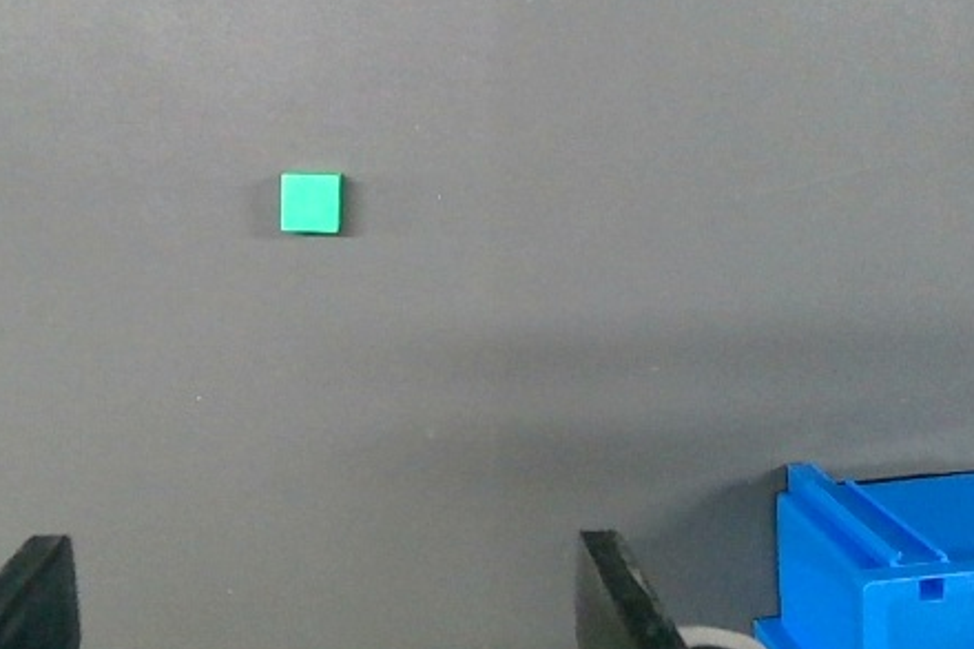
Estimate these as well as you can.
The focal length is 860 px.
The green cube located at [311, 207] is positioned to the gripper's left.
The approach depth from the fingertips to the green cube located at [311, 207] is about 14.7 inches.
